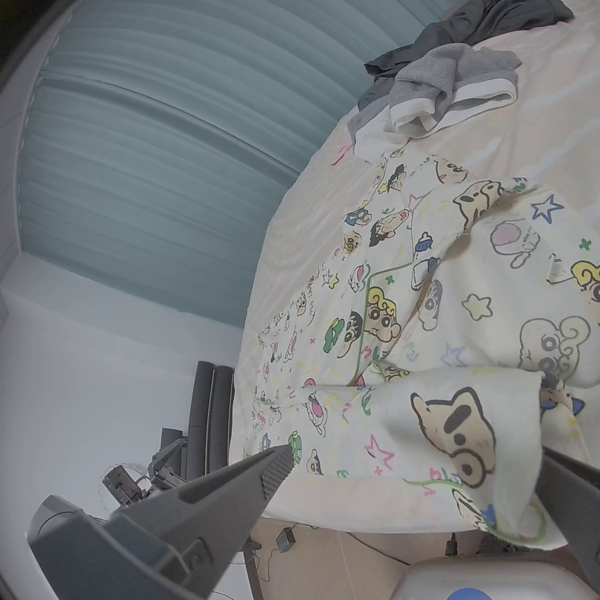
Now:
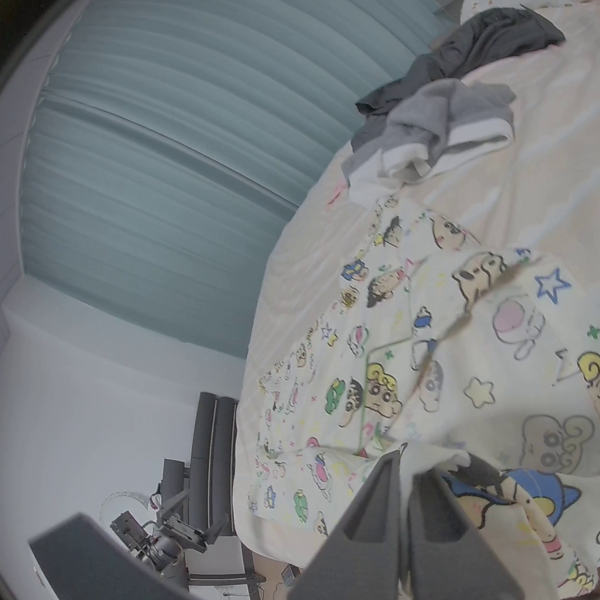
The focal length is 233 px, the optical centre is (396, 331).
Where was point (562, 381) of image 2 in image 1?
[556, 285]
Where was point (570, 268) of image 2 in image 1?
[564, 195]
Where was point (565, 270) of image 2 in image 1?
[559, 195]
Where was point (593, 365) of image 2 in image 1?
[586, 272]
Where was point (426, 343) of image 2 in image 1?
[426, 262]
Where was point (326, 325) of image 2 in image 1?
[327, 272]
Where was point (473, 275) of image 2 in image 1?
[473, 197]
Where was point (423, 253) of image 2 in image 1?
[426, 189]
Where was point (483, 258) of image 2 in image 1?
[482, 184]
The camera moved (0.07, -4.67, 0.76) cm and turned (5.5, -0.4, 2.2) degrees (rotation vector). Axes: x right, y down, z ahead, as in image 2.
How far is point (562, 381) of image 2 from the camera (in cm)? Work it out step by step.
Match in image 1: (556, 285)
Lens distortion: too large to triangulate
Depth by eye ≈ 11.4 cm
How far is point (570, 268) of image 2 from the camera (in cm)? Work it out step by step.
Match in image 1: (564, 195)
Lens distortion: too large to triangulate
Depth by eye ≈ 13.4 cm
